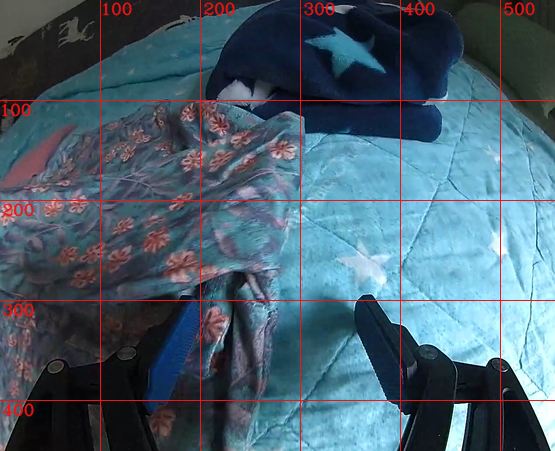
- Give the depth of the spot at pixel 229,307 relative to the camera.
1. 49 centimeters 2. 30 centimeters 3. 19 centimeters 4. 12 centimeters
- 4
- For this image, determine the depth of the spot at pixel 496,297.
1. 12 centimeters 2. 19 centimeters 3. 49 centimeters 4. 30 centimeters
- 1
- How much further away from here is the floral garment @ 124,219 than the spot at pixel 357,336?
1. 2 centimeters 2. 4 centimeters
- 2
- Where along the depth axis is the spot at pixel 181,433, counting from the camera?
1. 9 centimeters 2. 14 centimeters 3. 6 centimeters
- 1
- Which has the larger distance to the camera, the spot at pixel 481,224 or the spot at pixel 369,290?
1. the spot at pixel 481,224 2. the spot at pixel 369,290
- 1
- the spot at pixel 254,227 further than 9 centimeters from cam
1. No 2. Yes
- 2
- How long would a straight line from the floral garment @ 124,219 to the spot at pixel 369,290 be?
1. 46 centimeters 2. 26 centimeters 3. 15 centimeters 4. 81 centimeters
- 3
